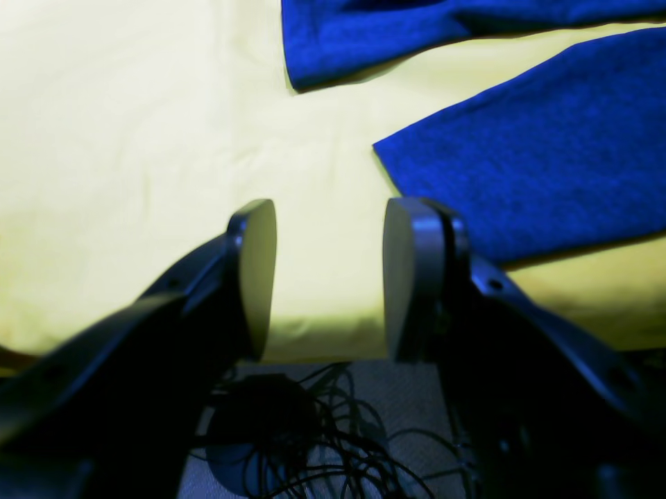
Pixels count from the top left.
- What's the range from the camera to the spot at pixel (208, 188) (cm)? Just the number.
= 21.2
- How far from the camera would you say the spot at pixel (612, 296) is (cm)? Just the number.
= 16.2
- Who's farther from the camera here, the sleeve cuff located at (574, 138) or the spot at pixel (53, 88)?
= spot at pixel (53, 88)
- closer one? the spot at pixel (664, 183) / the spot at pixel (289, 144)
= spot at pixel (664, 183)
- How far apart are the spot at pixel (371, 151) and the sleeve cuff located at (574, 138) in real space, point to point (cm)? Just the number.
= 9.9
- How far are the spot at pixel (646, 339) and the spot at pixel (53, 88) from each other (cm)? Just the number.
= 39.0
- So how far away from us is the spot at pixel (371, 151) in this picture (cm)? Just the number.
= 20.2
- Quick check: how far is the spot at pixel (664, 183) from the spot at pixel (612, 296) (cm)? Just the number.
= 5.6
